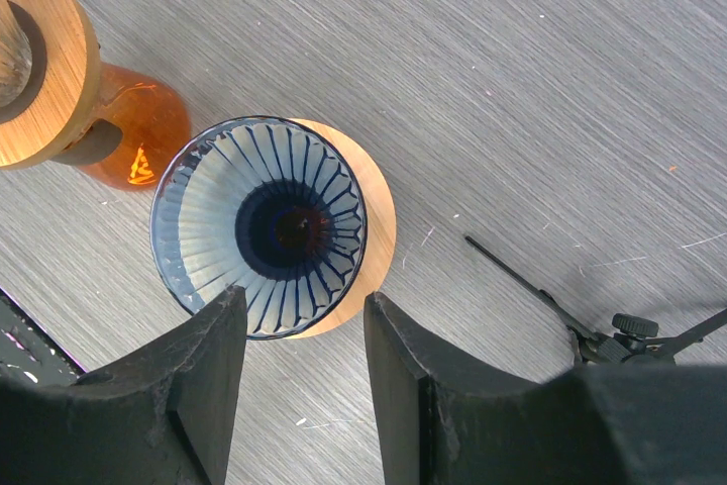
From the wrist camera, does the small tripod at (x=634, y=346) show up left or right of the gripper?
right

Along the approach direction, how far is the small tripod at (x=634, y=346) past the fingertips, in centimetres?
About 3.2 centimetres, forward only.

